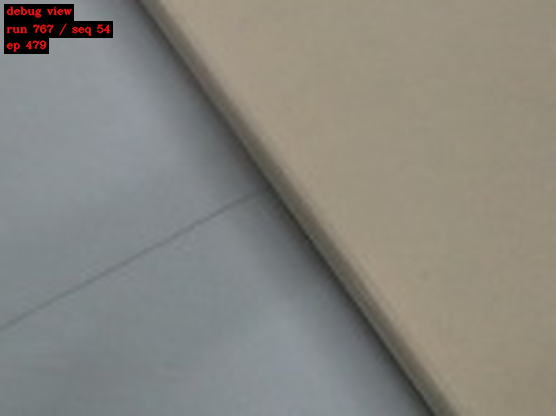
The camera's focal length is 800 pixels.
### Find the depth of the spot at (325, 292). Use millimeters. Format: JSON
{"answer_mm": 189}

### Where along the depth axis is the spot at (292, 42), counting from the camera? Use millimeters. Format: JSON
{"answer_mm": 215}

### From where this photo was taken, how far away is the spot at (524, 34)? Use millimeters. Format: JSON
{"answer_mm": 244}

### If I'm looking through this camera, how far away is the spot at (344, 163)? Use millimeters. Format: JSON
{"answer_mm": 204}

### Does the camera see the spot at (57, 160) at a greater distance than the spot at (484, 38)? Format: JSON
{"answer": false}

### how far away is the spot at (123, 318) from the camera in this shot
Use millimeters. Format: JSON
{"answer_mm": 169}

